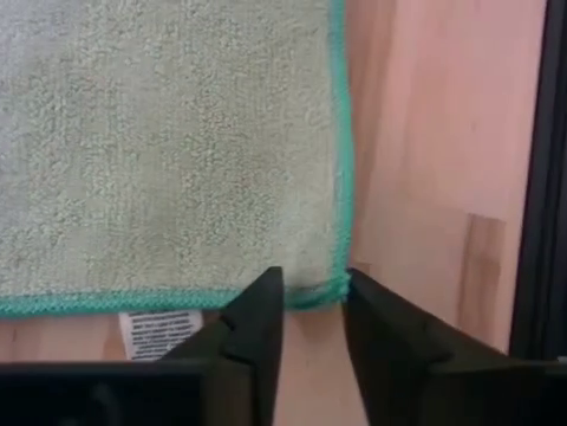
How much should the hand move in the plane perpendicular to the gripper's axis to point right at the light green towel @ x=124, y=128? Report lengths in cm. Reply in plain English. Getting the TCP in line with the light green towel @ x=124, y=128 takes 6.5 centimetres left and 3.9 centimetres up.
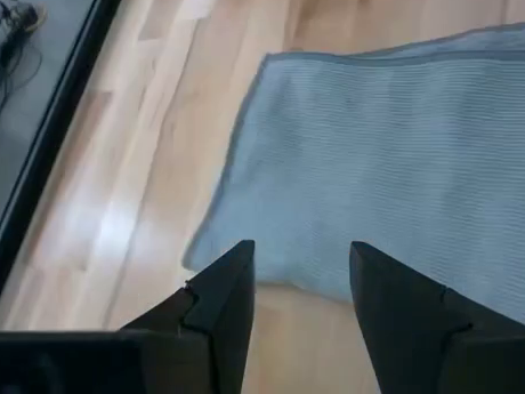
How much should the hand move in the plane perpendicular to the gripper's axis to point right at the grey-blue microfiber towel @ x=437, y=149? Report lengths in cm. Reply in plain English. Getting the TCP in line with the grey-blue microfiber towel @ x=437, y=149 takes 7.8 centimetres right and 1.0 centimetres up.
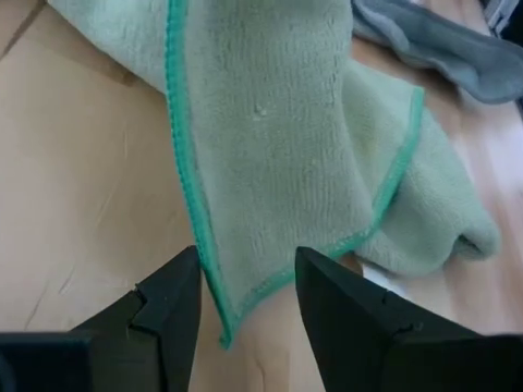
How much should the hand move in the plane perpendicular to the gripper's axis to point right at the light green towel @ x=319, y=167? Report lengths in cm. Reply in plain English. Getting the TCP in line with the light green towel @ x=319, y=167 takes 2.8 centimetres right and 2.2 centimetres up.
